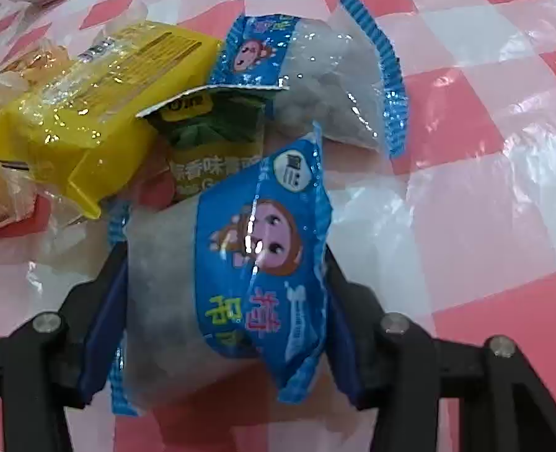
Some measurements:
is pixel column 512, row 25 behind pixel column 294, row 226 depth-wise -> yes
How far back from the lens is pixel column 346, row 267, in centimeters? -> 12.9 centimeters
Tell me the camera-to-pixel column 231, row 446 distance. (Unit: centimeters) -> 10.6 centimeters
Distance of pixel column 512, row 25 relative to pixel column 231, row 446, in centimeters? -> 24.3 centimeters
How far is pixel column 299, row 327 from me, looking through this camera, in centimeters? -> 9.3 centimeters
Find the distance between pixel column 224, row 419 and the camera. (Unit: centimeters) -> 11.0 centimeters
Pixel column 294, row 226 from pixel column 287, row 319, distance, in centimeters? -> 2.4 centimeters
